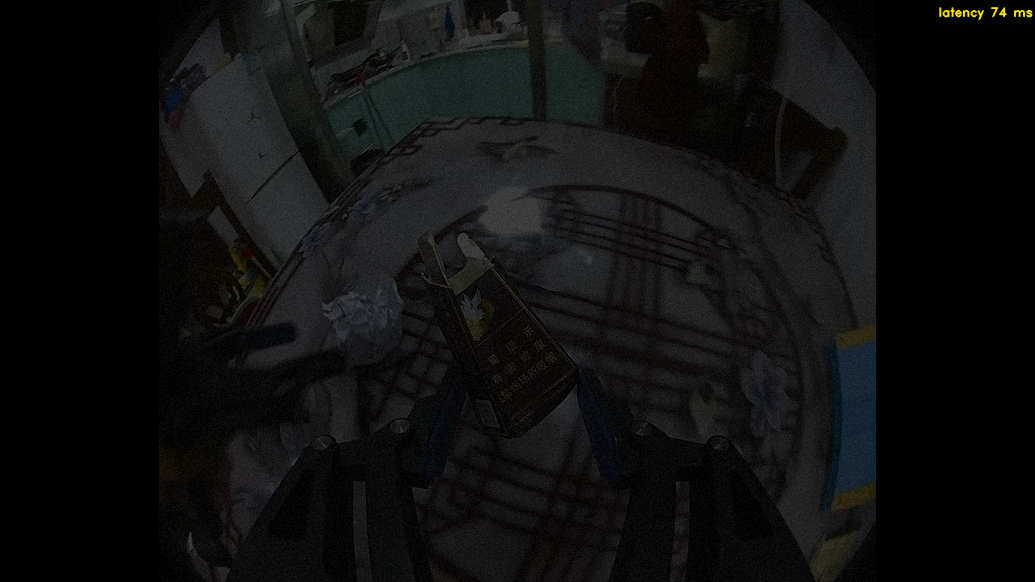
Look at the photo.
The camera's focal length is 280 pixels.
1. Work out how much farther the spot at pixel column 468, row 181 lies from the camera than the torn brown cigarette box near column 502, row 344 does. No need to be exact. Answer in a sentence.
Compared with the torn brown cigarette box near column 502, row 344, the spot at pixel column 468, row 181 is farther from the lens by 23 cm.
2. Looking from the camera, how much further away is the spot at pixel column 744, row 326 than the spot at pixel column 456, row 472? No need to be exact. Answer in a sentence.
The camera's distance to the spot at pixel column 744, row 326 is greater than its distance to the spot at pixel column 456, row 472 by 4 cm.
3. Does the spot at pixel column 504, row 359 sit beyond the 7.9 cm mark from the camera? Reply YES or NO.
YES
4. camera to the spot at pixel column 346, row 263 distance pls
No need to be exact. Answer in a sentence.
The camera depth at the spot at pixel column 346, row 263 is 28 cm.
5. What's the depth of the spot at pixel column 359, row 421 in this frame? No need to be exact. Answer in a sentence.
The distance between the lens and the spot at pixel column 359, row 421 is 18 cm.
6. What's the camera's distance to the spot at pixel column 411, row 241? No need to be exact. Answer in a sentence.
From where the picture was taken, the spot at pixel column 411, row 241 is about 29 cm away.
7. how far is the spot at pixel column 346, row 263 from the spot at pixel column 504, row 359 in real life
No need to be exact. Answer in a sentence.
A straight line from the spot at pixel column 504, row 359 to the spot at pixel column 346, row 263 would be 27 cm long.
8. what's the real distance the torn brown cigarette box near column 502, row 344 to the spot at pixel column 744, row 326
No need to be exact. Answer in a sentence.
A string stretched from the torn brown cigarette box near column 502, row 344 to the spot at pixel column 744, row 326 would measure 24 cm.
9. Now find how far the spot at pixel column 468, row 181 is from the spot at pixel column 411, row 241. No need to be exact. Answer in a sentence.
Between the spot at pixel column 411, row 241 and the spot at pixel column 468, row 181, the distance is 12 cm.
